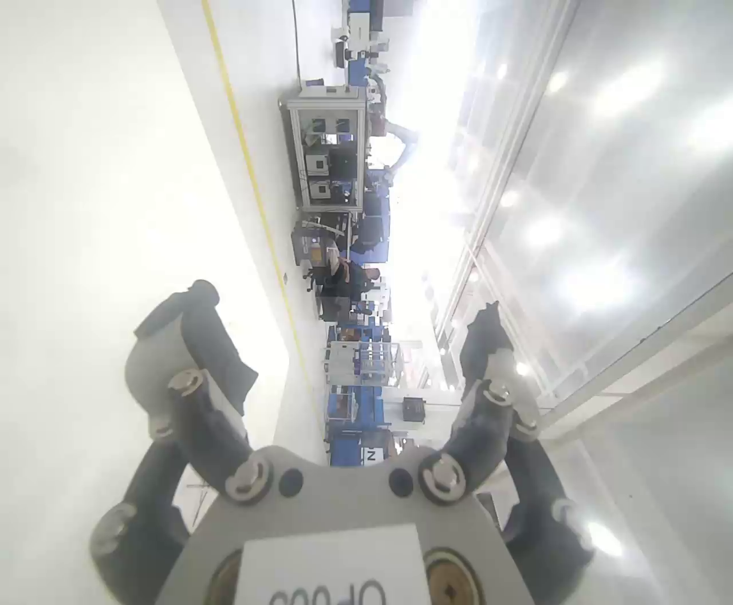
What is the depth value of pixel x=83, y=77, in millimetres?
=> 242 millimetres.
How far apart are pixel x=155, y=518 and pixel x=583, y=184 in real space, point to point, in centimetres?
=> 456.3 centimetres.
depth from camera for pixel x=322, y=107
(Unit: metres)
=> 2.560 metres.
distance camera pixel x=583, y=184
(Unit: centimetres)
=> 320.6 centimetres.
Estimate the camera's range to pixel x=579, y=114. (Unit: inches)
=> 125.5 inches.
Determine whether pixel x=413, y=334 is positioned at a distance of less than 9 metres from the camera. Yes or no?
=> Yes.
